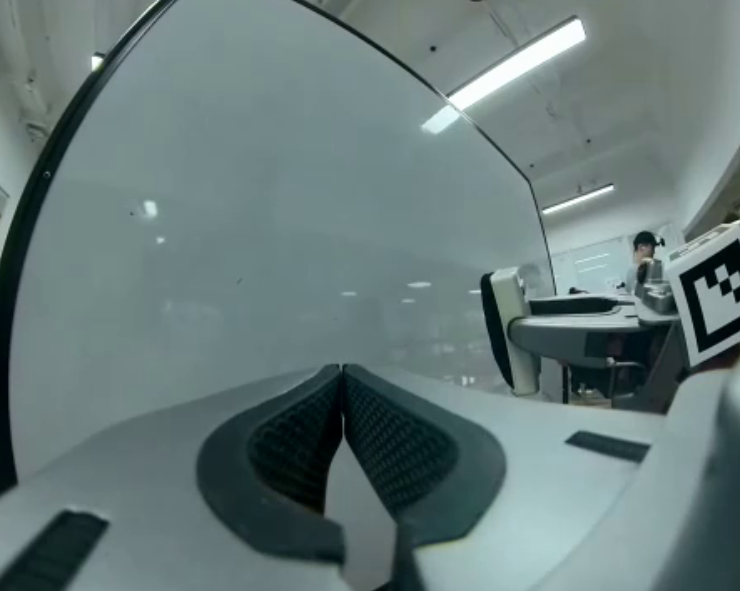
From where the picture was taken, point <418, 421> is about seventy-five millimetres away.
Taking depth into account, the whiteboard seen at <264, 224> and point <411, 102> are four hundred thirty millimetres apart.
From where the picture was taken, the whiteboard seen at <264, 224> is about two hundred five millimetres away.
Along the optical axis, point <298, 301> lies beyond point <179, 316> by sixty-five millimetres.
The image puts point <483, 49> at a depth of one thousand seven hundred eighty-eight millimetres.
